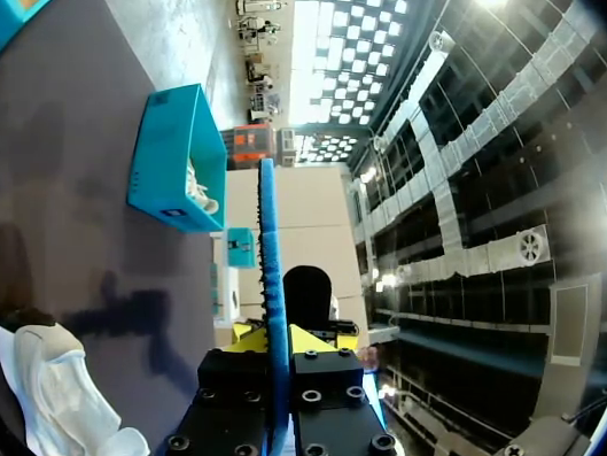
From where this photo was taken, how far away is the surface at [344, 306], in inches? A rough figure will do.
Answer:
88 in
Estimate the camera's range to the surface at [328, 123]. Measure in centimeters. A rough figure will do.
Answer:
818 cm
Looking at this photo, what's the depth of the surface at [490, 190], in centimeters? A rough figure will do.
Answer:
407 cm
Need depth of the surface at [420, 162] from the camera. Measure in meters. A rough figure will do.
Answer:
6.22 m
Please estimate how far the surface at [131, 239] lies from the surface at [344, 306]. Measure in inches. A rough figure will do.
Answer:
83 in
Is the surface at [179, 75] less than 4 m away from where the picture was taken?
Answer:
yes
